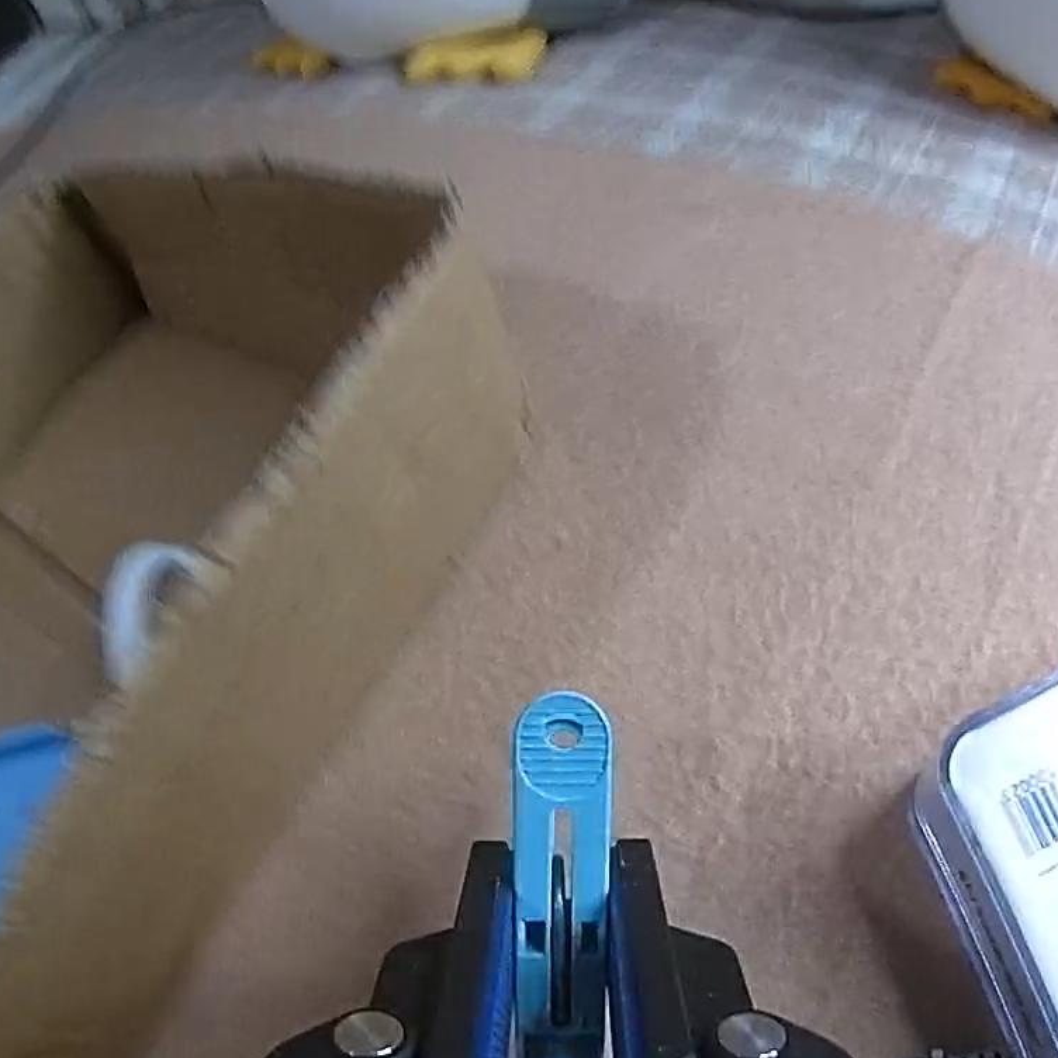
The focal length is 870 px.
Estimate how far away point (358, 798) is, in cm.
16.6
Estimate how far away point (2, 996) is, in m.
0.102
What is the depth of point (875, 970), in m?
0.133
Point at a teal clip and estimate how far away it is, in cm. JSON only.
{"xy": [566, 756], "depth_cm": 11.6}
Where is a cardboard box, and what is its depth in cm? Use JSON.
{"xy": [269, 367], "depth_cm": 21.8}
